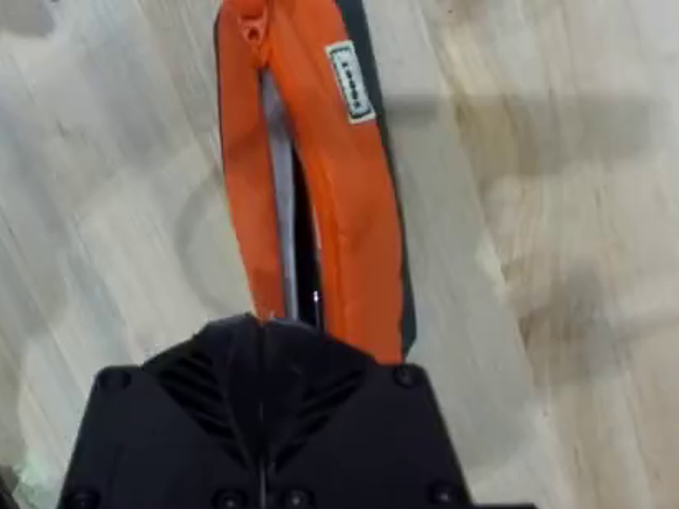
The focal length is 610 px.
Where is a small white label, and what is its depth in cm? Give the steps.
Pixel: (339, 50)
Edges: (338, 44), (364, 121)
Size in the image = √((364 - 338)² + (121 - 44)²) = 81 px
Physical size ≈ 3.7 cm
Depth = focal length · physical size / size in the image = 610 · 3.7 / 81 = 27.9 cm
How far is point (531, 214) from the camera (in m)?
0.329
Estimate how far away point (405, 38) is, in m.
0.312
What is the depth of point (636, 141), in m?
0.309
